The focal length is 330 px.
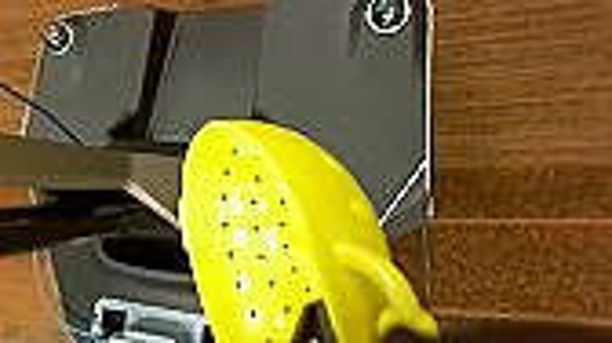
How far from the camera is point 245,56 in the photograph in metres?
0.513

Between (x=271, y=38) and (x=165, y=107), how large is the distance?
0.205 meters

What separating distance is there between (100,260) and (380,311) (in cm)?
48.5

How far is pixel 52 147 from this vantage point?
235 millimetres

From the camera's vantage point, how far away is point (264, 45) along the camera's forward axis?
0.473 m

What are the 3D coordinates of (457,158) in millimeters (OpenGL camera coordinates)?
(306, 26, -664)

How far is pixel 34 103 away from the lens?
0.526 m

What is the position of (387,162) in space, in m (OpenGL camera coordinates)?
(0.101, 0.011, -0.403)

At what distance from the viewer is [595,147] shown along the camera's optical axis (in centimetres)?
60.8

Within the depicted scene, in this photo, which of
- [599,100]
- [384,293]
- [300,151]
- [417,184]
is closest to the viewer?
[384,293]

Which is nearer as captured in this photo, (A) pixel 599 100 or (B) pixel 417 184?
(B) pixel 417 184

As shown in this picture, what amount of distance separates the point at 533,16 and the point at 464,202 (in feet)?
1.265

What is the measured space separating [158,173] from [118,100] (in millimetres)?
287

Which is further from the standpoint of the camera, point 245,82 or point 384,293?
point 245,82

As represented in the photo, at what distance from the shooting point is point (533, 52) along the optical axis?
63.7 centimetres

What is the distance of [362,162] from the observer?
1.348ft

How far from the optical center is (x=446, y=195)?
2.185ft

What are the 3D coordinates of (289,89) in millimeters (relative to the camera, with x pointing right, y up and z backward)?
(-21, 112, -450)

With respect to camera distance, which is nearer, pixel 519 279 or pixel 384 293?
pixel 384 293

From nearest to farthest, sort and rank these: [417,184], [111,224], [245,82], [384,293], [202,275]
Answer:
[384,293]
[202,275]
[111,224]
[417,184]
[245,82]

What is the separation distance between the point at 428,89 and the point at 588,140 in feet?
1.410

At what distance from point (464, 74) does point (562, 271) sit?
418 millimetres

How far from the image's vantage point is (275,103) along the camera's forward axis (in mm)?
450
